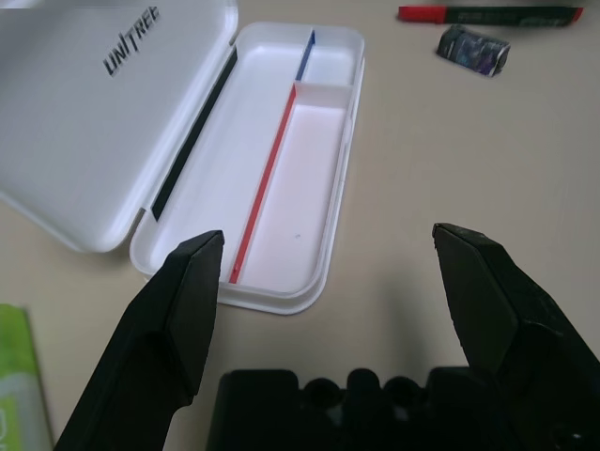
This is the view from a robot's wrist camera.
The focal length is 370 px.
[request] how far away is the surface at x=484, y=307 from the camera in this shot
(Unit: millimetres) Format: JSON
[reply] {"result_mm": 88}
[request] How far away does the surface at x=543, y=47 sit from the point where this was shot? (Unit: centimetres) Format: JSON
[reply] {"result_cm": 26.0}
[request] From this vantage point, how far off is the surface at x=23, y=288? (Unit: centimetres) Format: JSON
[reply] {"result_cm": 16.3}
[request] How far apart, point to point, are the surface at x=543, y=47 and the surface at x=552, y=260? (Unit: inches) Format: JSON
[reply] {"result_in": 7.1}
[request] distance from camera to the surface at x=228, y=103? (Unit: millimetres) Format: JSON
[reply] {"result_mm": 228}
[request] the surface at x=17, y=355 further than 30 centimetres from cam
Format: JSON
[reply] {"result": false}
